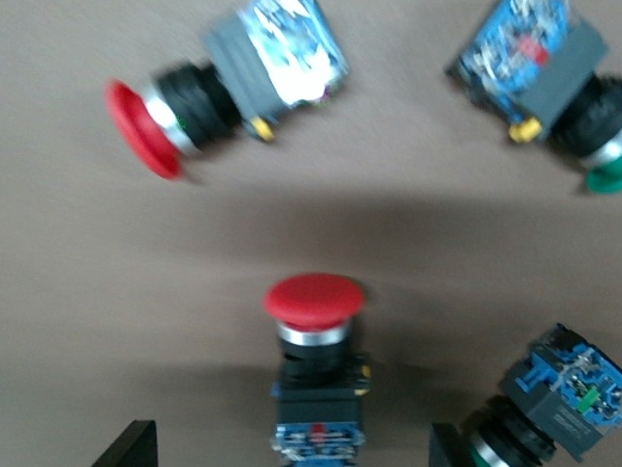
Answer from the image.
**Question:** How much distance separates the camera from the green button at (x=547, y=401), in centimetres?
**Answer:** I'd estimate 17.9 cm.

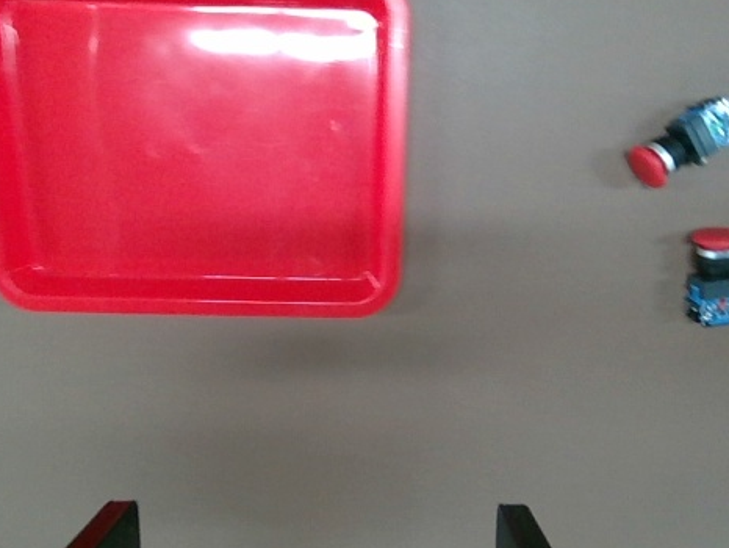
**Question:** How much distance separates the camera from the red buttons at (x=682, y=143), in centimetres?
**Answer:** I'd estimate 47.4 cm.

